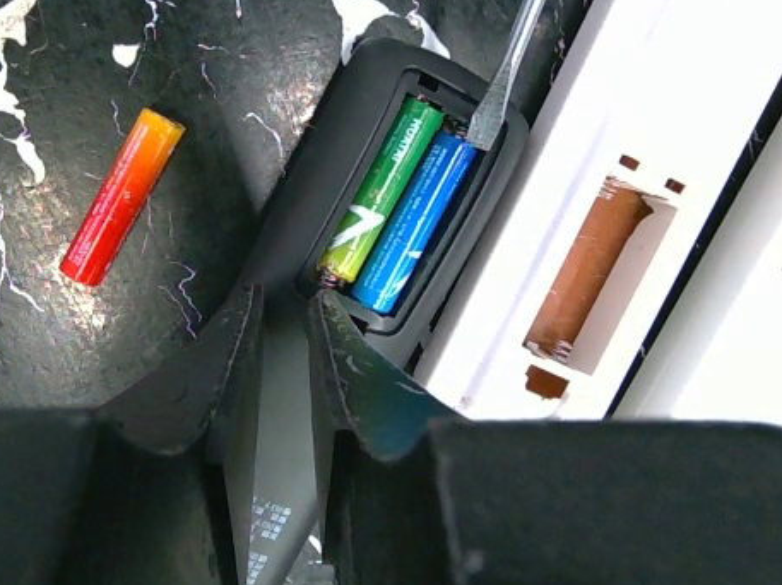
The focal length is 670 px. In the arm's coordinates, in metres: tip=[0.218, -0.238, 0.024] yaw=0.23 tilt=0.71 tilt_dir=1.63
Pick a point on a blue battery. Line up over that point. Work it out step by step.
Blue battery: pixel (420, 221)
Where the gripper would land: (284, 303)
Error right in the picture ≈ 0.030 m
Error up in the picture ≈ 0.019 m
Picture right, in the arm's axes = (cos(yaw), sin(yaw)) = (cos(0.23), sin(0.23)) = (0.974, 0.228)
Picture up, in the arm's axes = (-sin(yaw), cos(yaw)) = (-0.228, 0.974)
Move = error right * picture right + error up * picture up = 0.030 * (0.974, 0.228) + 0.019 * (-0.228, 0.974) = (0.025, 0.025) m
Target = tip + move = (0.218, -0.238) + (0.025, 0.025) = (0.243, -0.213) m
Length of the move = sqrt(0.025^2 + 0.025^2) = 0.035 m
Lined up before moving (within 0.02 m)? 0.035 >= 0.02, so no
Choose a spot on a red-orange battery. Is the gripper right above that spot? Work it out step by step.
Red-orange battery: pixel (122, 195)
Where the gripper would land: (284, 303)
Error right in the picture ≈ -0.036 m
Error up in the picture ≈ 0.024 m
Picture right, in the arm's axes = (cos(yaw), sin(yaw)) = (cos(0.23), sin(0.23)) = (0.974, 0.228)
Picture up, in the arm's axes = (-sin(yaw), cos(yaw)) = (-0.228, 0.974)
Move = error right * picture right + error up * picture up = -0.036 * (0.974, 0.228) + 0.024 * (-0.228, 0.974) = (-0.041, 0.015) m
Target = tip + move = (0.218, -0.238) + (-0.041, 0.015) = (0.177, -0.223) m
Length of the move = sqrt((-0.041)^2 + 0.015^2) = 0.044 m
Lined up (within 0.02 m)? 0.044 >= 0.02, so no
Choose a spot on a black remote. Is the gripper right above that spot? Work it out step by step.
Black remote: pixel (334, 204)
Where the gripper would land: (284, 303)
Error right in the picture ≈ 0.011 m
Error up in the picture ≈ 0.023 m
Picture right, in the arm's axes = (cos(yaw), sin(yaw)) = (cos(0.23), sin(0.23)) = (0.974, 0.228)
Picture up, in the arm's axes = (-sin(yaw), cos(yaw)) = (-0.228, 0.974)
Move = error right * picture right + error up * picture up = 0.011 * (0.974, 0.228) + 0.023 * (-0.228, 0.974) = (0.005, 0.025) m
Target = tip + move = (0.218, -0.238) + (0.005, 0.025) = (0.223, -0.213) m
Length of the move = sqrt(0.005^2 + 0.025^2) = 0.025 m
Lined up (within 0.02 m)? 0.025 >= 0.02, so no
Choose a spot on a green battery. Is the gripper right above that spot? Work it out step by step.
Green battery: pixel (380, 187)
Where the gripper would land: (284, 303)
Error right in the picture ≈ 0.021 m
Error up in the picture ≈ 0.027 m
Picture right, in the arm's axes = (cos(yaw), sin(yaw)) = (cos(0.23), sin(0.23)) = (0.974, 0.228)
Picture up, in the arm's axes = (-sin(yaw), cos(yaw)) = (-0.228, 0.974)
Move = error right * picture right + error up * picture up = 0.021 * (0.974, 0.228) + 0.027 * (-0.228, 0.974) = (0.014, 0.031) m
Target = tip + move = (0.218, -0.238) + (0.014, 0.031) = (0.232, -0.207) m
Length of the move = sqrt(0.014^2 + 0.031^2) = 0.034 m
Lined up (within 0.02 m)? 0.034 >= 0.02, so no
